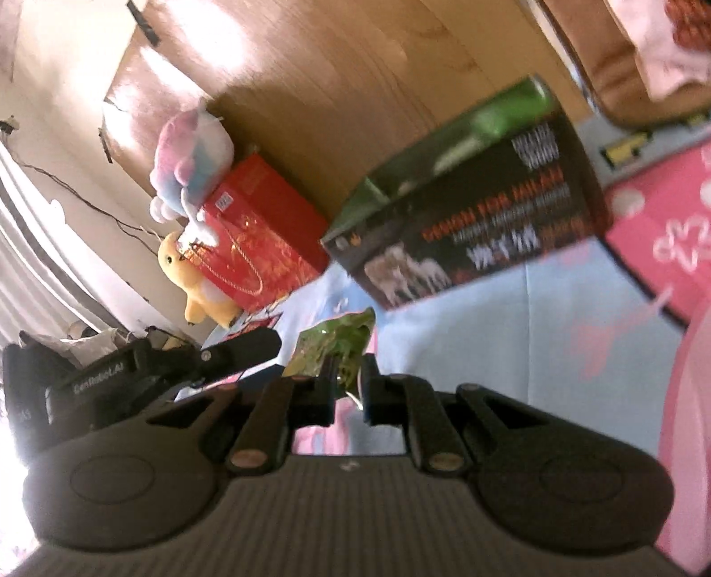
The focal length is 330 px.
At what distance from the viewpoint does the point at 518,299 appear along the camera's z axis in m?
0.18

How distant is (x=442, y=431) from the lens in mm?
67

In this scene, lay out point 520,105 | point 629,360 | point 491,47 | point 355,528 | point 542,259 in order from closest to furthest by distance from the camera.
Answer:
point 355,528
point 629,360
point 542,259
point 520,105
point 491,47

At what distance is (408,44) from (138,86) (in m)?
0.47

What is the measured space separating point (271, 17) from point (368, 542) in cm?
47.2

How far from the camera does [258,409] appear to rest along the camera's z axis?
7.6 cm

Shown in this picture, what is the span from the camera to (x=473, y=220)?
0.19 metres

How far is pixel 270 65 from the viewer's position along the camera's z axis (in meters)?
0.36

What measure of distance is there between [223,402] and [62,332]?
6.874 ft

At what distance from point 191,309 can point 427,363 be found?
21.62 inches

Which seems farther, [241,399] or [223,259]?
[223,259]

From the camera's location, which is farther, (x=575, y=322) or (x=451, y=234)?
(x=451, y=234)

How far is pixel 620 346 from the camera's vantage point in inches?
4.55

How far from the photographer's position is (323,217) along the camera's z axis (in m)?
0.53

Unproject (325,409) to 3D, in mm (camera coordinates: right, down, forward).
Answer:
(-8, 34, 89)

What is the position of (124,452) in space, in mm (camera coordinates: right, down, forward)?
(-46, 33, 49)

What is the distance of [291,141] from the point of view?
45.0cm

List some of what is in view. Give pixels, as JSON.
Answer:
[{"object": "green snack packet", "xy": [334, 350]}]
